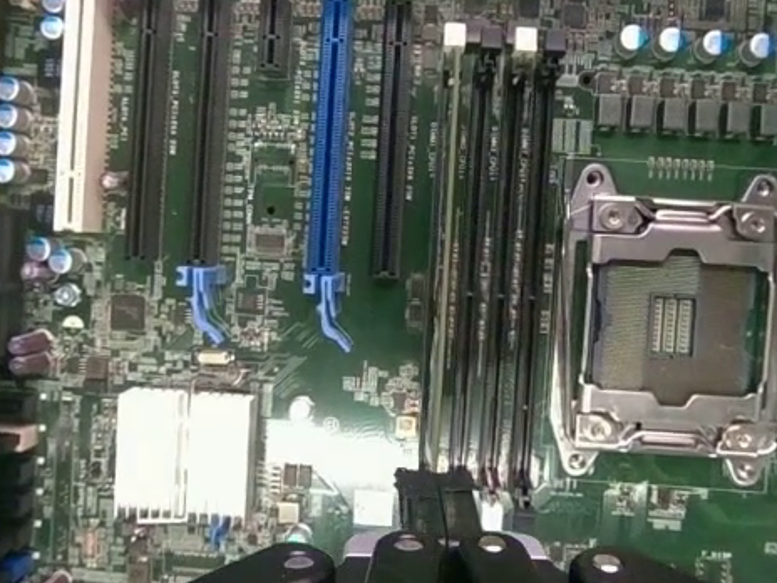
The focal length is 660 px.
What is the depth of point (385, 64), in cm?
21.7
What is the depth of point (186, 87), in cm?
22.3
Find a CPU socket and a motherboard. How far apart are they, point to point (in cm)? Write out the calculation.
CPU socket: pixel (675, 364), depth ≈ 21.6 cm
Motherboard: pixel (499, 171), depth ≈ 21.8 cm
Difference across the image ≈ 8.6 cm
Depth difference = 21.8 - 21.6 = 0.2 cm
Straight-line distance = √(difference across the image² + depth difference²) = √(8.6² + 0.2²) = 8.6 cm
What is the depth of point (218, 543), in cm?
22.4
